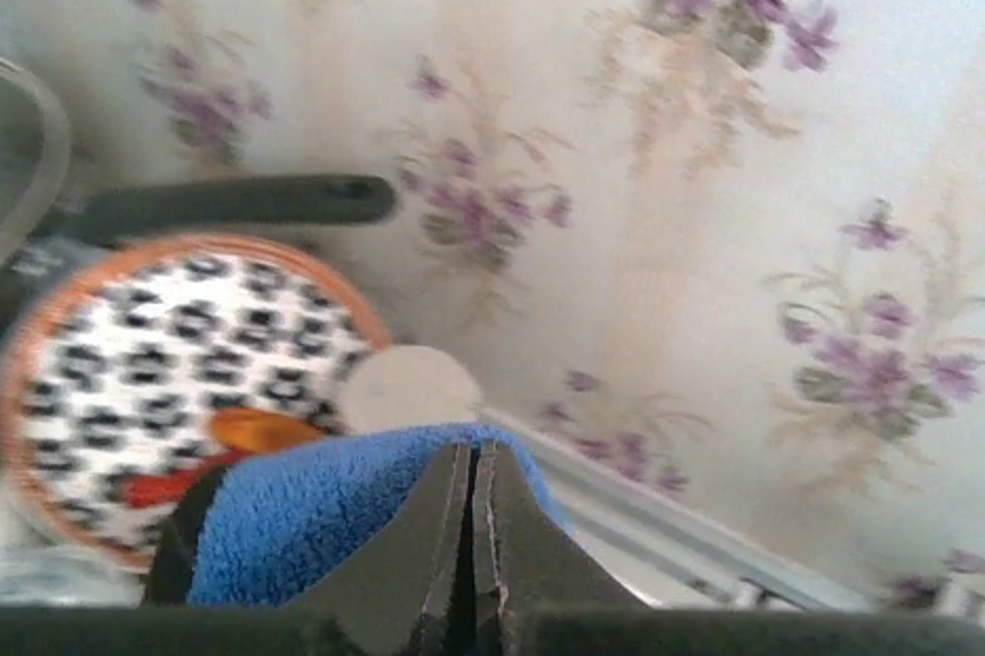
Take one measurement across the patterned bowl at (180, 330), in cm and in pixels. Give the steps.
Physical span ≈ 20.1 cm
Edge pixels: (17, 495), (320, 262)
Span in the image = √((320 - 17)² + (495 - 262)²) = 382 px
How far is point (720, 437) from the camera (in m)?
0.475
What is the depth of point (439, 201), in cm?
49.1
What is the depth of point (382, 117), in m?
0.474
